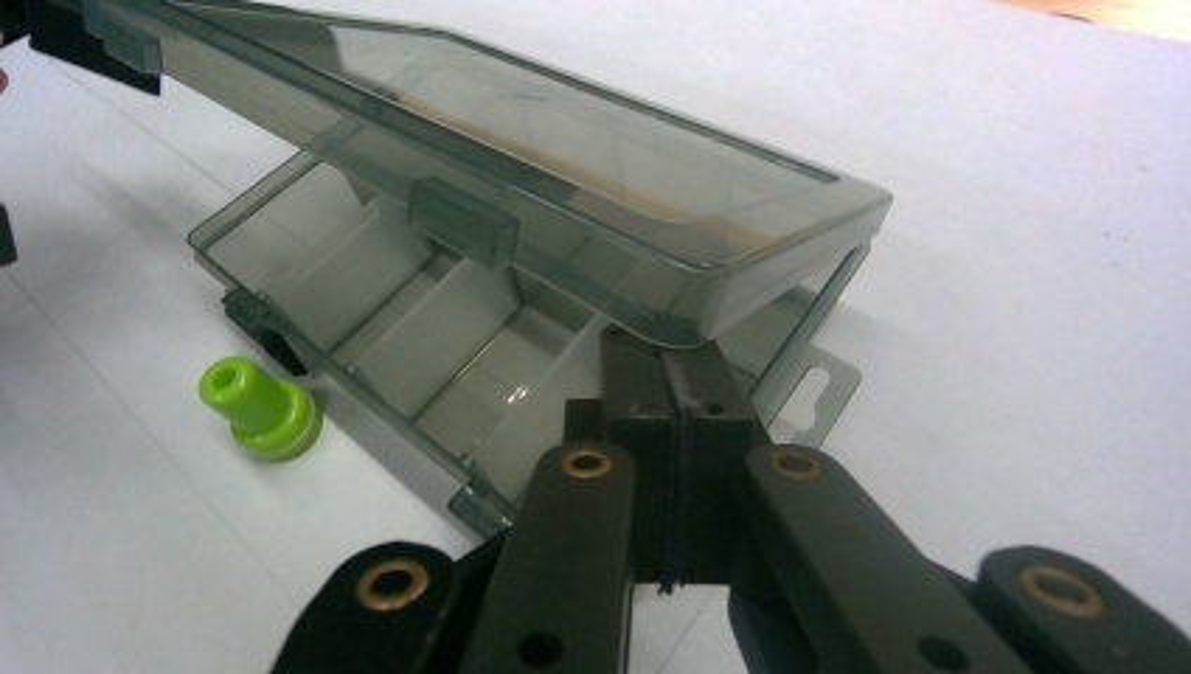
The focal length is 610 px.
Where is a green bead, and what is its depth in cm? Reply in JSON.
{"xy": [271, 411], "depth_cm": 19.6}
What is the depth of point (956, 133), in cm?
25.7
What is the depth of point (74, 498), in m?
0.213
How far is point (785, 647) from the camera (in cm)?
6.2
